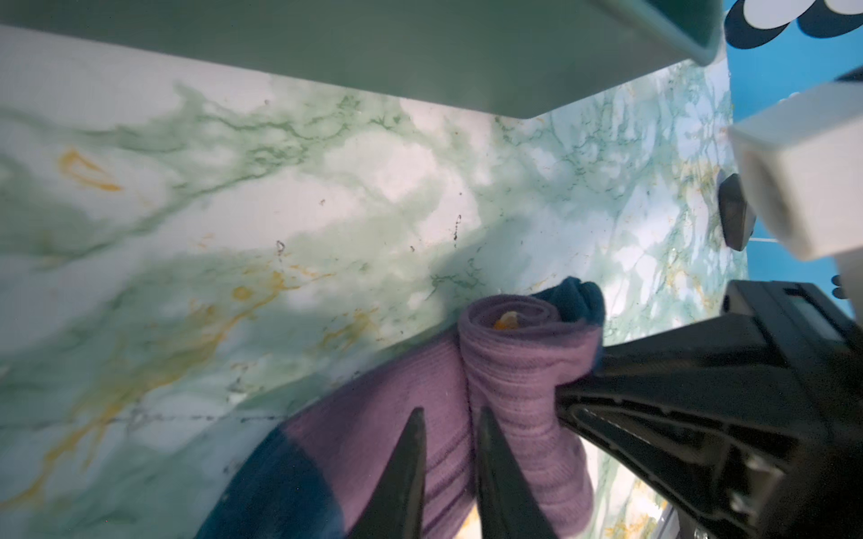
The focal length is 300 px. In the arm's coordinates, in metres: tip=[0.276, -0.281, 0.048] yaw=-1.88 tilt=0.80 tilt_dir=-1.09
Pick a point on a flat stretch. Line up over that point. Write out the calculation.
Flat stretch: at (373, 420)
Spot straight below the gripper: (403, 395)
Error right in the picture ≈ -0.013 m
Error up in the picture ≈ -0.006 m
Picture right, in the arm's axes = (cos(yaw), sin(yaw)) = (cos(-1.88), sin(-1.88)) = (-0.304, -0.953)
Picture up, in the arm's axes = (-sin(yaw), cos(yaw)) = (0.953, -0.304)
Move = error right × picture right + error up × picture up = -0.013 × (-0.304, -0.953) + (-0.006) × (0.953, -0.304) = (-0.002, 0.014) m
New position = tip + move = (0.276, -0.281) + (-0.002, 0.014) = (0.274, -0.267) m
Length of the move = √((-0.002)² + 0.014²) = 0.014 m
Lined up before moving (within 0.02 m)? 0.014 < 0.02, so yes
